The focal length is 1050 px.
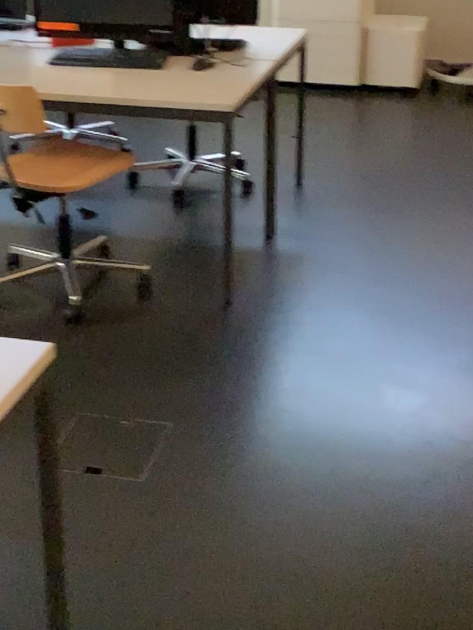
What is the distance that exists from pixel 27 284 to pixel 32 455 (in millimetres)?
931

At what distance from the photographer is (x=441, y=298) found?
3.75 meters

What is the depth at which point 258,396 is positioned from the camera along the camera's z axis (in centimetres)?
313

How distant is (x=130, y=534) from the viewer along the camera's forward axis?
8.37ft

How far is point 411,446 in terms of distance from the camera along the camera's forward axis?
290 cm

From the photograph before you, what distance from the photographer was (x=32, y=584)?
2.38 metres

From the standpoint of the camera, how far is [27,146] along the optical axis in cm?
362

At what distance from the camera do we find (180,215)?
447 centimetres

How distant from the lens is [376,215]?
4463 mm

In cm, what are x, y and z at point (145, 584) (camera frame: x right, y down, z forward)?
(-20, 59, 239)

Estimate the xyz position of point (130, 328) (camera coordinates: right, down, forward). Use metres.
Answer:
(-0.35, 0.04, 3.52)

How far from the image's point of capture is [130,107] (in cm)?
356

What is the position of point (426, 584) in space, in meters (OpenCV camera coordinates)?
(0.42, 0.60, 2.40)
